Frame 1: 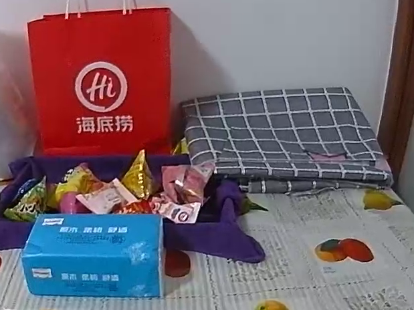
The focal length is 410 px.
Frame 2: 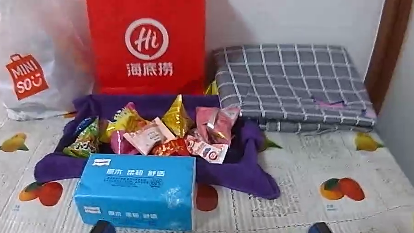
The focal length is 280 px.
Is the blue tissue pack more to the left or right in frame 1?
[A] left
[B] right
[A]
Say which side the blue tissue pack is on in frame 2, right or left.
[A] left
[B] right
[A]
